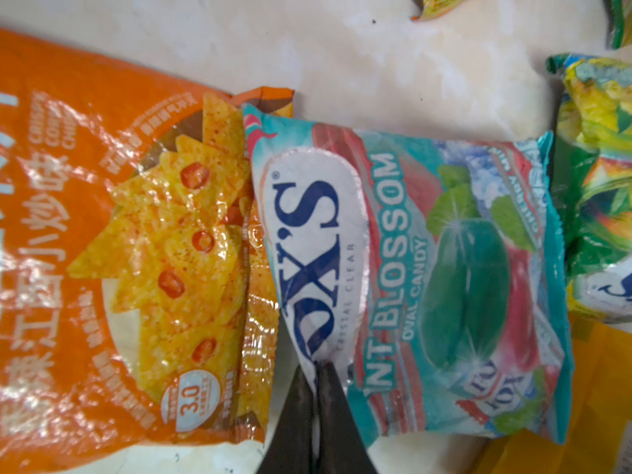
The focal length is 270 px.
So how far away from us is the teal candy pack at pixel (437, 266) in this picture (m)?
About 0.093 metres
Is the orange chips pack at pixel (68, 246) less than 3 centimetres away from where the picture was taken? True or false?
False
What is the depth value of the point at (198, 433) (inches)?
About 3.7 inches
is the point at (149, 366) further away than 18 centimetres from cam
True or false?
False
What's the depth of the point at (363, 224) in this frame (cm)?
About 8.6 centimetres
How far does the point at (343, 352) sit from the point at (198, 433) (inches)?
About 2.3 inches
